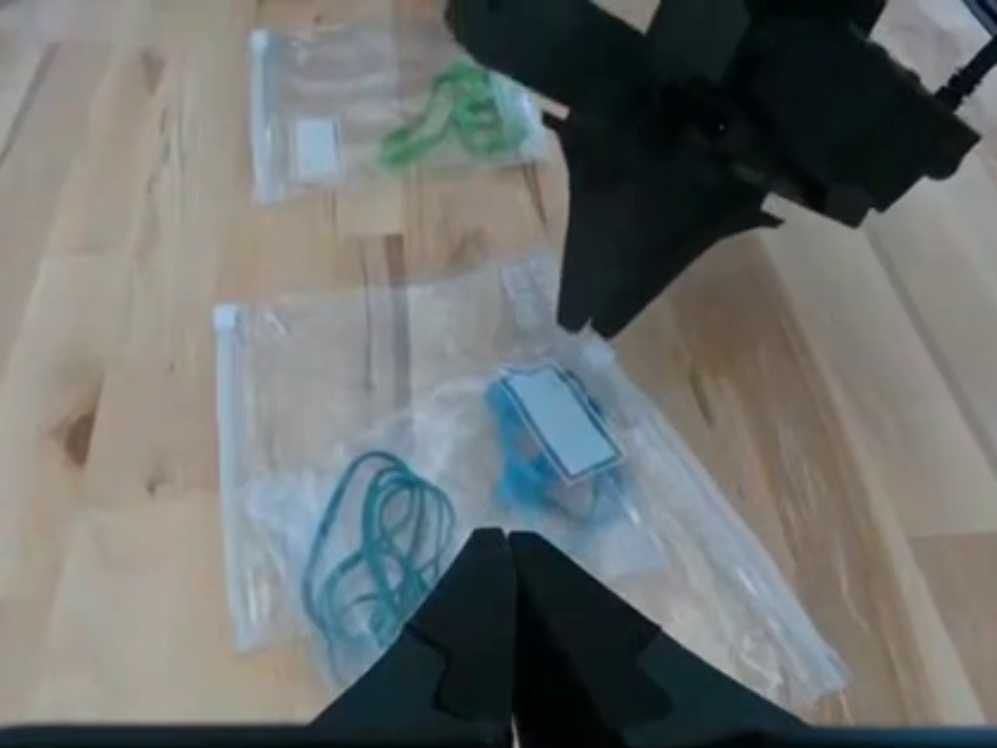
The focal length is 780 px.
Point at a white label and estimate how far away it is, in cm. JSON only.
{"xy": [565, 421], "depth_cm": 29.5}
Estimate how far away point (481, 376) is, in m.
0.326
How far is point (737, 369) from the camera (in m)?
0.326
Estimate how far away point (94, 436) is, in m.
0.313
